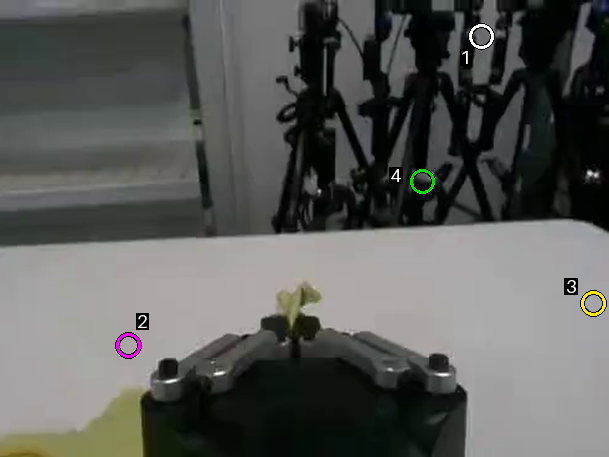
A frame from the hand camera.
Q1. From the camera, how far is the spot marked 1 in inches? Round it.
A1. 46 in

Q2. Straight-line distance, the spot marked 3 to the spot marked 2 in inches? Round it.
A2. 14 in

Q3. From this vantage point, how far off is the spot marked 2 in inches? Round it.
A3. 12 in

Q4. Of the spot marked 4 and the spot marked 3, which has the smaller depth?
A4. the spot marked 3

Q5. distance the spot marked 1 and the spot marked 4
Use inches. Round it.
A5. 18 in

